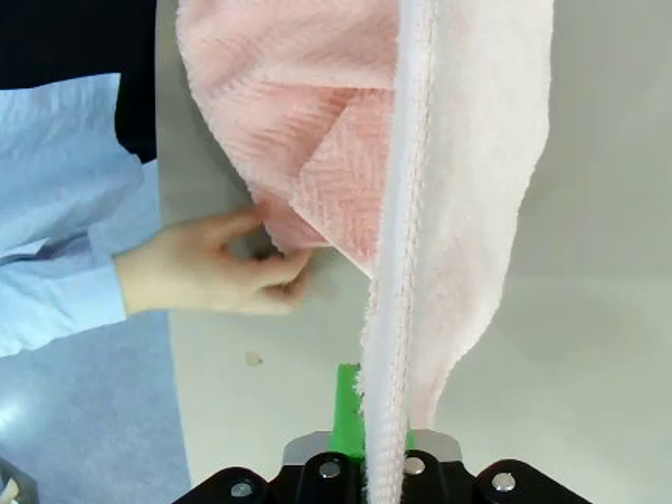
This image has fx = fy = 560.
Question: Estimate the camera's range to the spot at pixel (24, 126).
Answer: around 40.7 cm

Question: i need the depth for the spot at pixel (275, 363)
Answer: around 56.7 cm

Question: Is the spot at pixel (8, 323) more in the foreground than the spot at pixel (69, 413)?
Answer: yes

Question: From the camera, how far is the spot at pixel (587, 166)?
Answer: around 42.4 cm

Question: Under 93 cm from the camera, the spot at pixel (565, 359)?
Answer: yes

Question: Determine the distance from the spot at pixel (69, 413) to the spot at pixel (8, 323).
Answer: around 191.5 cm

